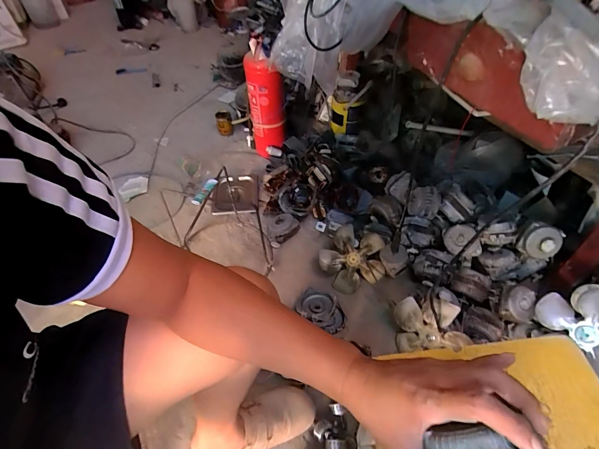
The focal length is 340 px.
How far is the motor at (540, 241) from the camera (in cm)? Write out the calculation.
Edge pixels: (521, 234), (561, 248)
Physical span ~ 10.2 cm
Span in the image = sqrt((561 - 521)**2 + (248 - 234)**2) = 42 px
Depth = focal length * physical span / span in the image = 340 * 10.2 / 42 = 82.6 cm
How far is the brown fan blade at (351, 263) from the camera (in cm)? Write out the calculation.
Edge pixels: (350, 224), (350, 294)
Physical span ~ 19.4 cm
Span in the image = 294 - 224 = 70 px
Depth = focal length * physical span / span in the image = 340 * 19.4 / 70 = 94.2 cm
